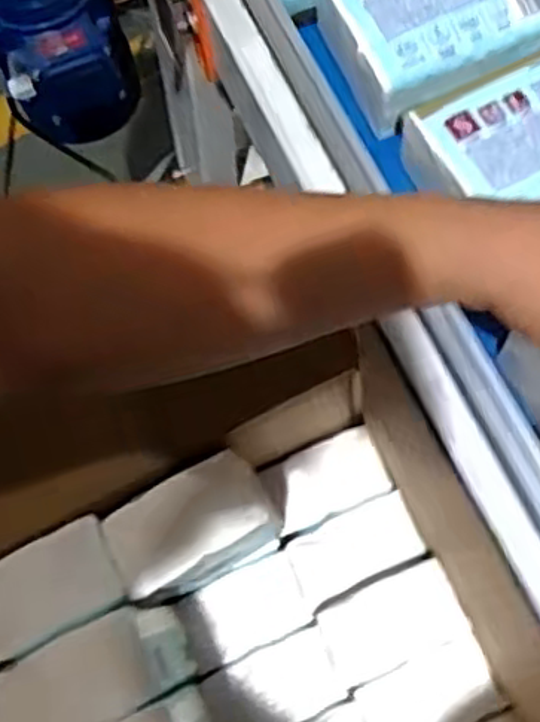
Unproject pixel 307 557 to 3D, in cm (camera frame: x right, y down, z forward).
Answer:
(2.6, 13.1, 61.2)

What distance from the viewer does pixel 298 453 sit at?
2.063 ft

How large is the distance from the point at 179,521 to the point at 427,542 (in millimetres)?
180

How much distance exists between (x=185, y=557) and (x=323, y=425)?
0.16 metres

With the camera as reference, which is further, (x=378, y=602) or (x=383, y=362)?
(x=378, y=602)

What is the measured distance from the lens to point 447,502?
0.57 metres

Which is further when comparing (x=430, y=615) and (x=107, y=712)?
(x=430, y=615)

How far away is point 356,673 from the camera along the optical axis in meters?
0.58

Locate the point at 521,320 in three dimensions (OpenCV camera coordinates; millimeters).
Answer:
(95, -15, 324)

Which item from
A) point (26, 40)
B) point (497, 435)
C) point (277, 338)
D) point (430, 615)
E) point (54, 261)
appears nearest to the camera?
point (54, 261)

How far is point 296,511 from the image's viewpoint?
0.62 m

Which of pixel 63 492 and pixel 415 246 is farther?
pixel 63 492

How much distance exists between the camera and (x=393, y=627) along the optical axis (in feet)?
1.90

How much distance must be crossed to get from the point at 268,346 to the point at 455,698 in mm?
341

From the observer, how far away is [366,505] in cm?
61.8

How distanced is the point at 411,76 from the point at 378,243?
0.578 ft

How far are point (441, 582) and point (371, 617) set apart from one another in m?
0.05

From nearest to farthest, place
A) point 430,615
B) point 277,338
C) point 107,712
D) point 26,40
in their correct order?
point 277,338 < point 107,712 < point 430,615 < point 26,40

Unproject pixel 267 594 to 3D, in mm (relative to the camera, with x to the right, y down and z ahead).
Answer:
(-1, 154, 608)

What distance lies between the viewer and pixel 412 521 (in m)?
0.61

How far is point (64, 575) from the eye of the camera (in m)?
0.51

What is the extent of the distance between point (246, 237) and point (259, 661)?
0.38 metres

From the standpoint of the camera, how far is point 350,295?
0.32 metres
